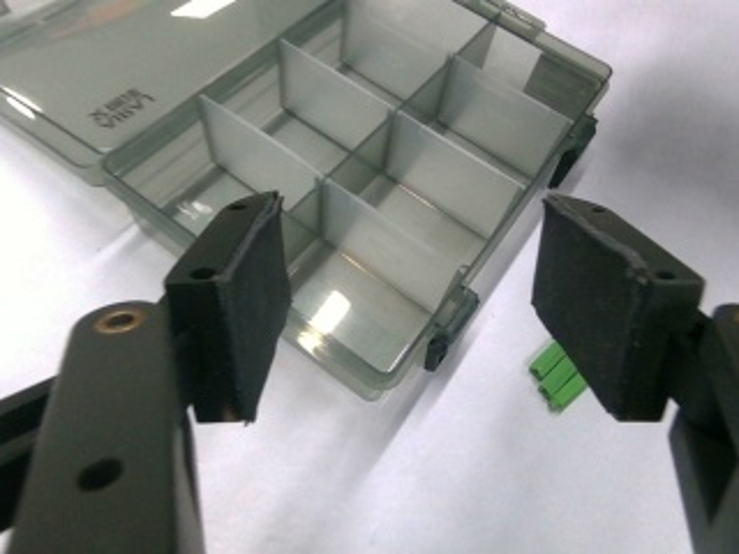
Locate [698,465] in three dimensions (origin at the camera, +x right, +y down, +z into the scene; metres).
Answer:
(0.048, 0.027, 0.071)

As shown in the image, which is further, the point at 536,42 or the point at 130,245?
the point at 536,42

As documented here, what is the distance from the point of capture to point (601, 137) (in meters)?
0.28

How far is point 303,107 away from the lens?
244mm

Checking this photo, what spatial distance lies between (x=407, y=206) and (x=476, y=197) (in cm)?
3.5

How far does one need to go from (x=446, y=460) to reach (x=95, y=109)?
8.20 inches

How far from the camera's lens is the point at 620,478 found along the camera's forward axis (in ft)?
0.62

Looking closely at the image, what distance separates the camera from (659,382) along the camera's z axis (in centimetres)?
8.4

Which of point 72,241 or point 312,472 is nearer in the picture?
point 312,472

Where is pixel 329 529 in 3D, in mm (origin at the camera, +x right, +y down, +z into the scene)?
(-13, 85, 168)

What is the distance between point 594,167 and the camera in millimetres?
266

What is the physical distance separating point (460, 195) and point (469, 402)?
89 millimetres

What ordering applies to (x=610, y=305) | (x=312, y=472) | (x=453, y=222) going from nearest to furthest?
1. (x=610, y=305)
2. (x=312, y=472)
3. (x=453, y=222)

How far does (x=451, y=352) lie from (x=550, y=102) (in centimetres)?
15.4

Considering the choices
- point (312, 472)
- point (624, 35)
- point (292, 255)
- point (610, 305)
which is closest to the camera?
point (610, 305)

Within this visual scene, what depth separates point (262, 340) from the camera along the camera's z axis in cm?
9.6

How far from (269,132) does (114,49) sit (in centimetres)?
9.7

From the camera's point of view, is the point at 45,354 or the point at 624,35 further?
the point at 624,35

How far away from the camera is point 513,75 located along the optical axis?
270mm

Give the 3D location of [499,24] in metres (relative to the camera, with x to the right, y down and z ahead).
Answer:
(0.067, -0.130, 0.254)

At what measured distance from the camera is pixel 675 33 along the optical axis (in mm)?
339

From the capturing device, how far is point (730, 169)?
0.28 metres

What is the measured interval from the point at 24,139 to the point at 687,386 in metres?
0.27
